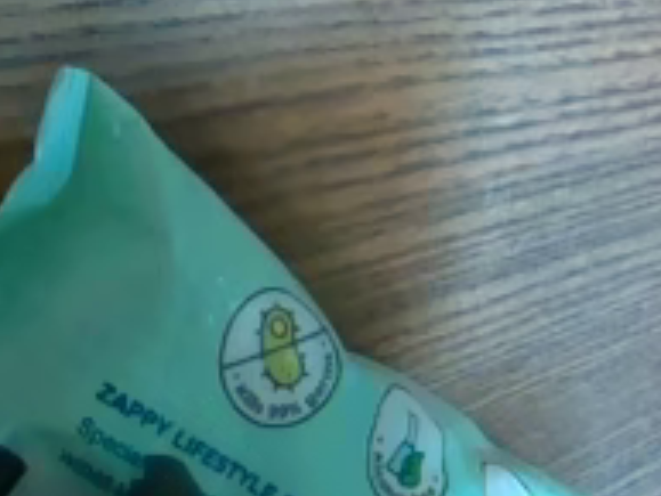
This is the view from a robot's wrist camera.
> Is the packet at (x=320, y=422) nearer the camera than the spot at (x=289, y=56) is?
yep
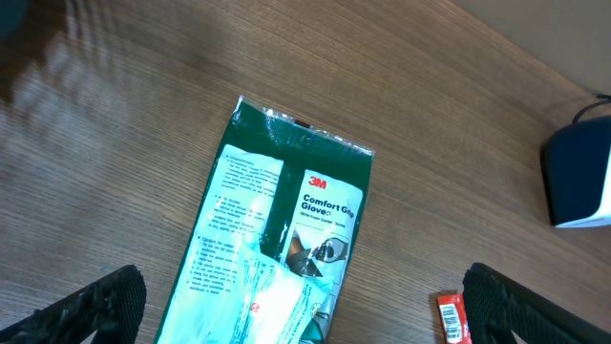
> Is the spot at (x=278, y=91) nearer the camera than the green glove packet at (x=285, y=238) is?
nope
